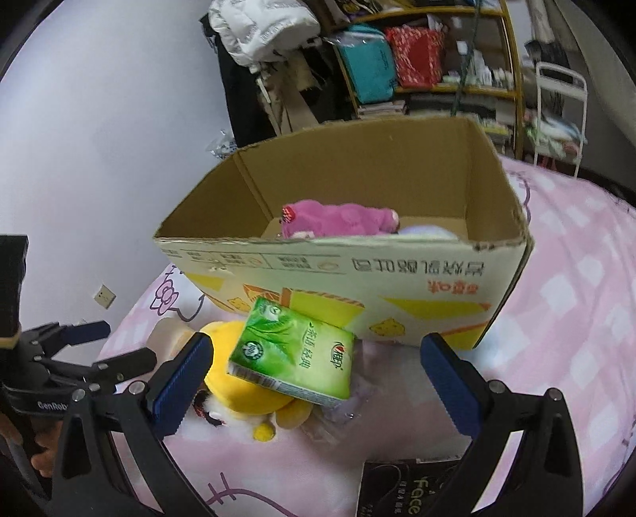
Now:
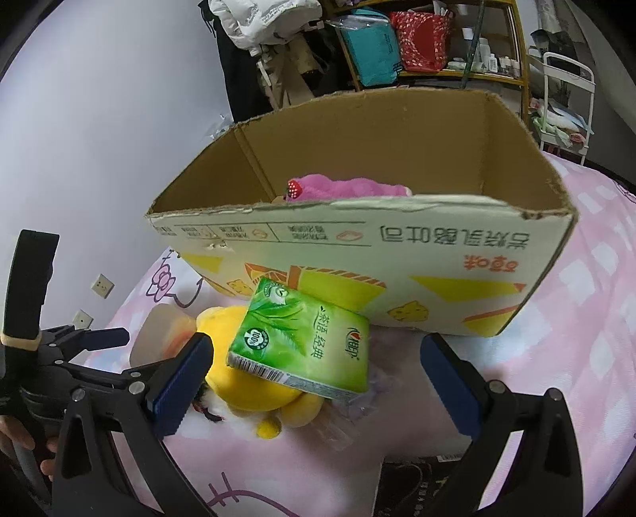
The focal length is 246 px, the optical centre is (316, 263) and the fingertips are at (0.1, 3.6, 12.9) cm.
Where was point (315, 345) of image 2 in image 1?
[303, 357]
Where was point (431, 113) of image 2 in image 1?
[416, 141]
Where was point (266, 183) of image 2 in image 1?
[263, 205]
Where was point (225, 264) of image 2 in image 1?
[226, 284]
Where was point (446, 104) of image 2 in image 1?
[429, 133]
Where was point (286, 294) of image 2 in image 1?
[279, 312]
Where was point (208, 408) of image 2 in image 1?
[209, 412]
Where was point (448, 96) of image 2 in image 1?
[432, 124]
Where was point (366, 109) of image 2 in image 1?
[356, 138]
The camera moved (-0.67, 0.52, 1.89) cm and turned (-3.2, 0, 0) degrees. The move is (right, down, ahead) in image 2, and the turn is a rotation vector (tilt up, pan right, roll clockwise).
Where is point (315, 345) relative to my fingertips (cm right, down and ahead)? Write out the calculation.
Same point in image 1: (303, 357)
Lens distortion: small
With the camera's turn undone = (303, 357) rotated by (3.2, 0, 0) degrees = (303, 342)
Shift in x = 303 - 315 = -12 px
Pixels from centre = 303 - 316 = -13 px
Depth = (focal length * move right - pixels from centre * move ahead) / shift = (246 * (-0.67) - (-13) * 1.89) / (-12) = (-164.82 - (-24.57)) / (-12) = -140.25 / (-12) = 11.7 cm
Right of the camera ≈ 0.0 cm
Down from the camera ≈ 4.1 cm
From the fingertips = (right, down, depth) - fingertips = (0.0, 4.1, 11.7) - (0.1, 3.6, 12.9) = (-0.1, 0.5, -1.2) cm
Would closing now pinch that exact spot? yes
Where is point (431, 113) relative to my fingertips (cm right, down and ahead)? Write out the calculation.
Same point in image 1: (416, 141)
Lens distortion: too large to triangulate
Estimated depth ≈ 14.9 cm
Right of the camera ≈ 8.9 cm
Down from the camera ≈ -11.6 cm
From the fingertips = (right, down, depth) - fingertips = (8.9, -11.6, 14.9) - (0.1, 3.6, 12.9) = (8.8, -15.2, 2.0) cm
Would closing now pinch that exact spot? no
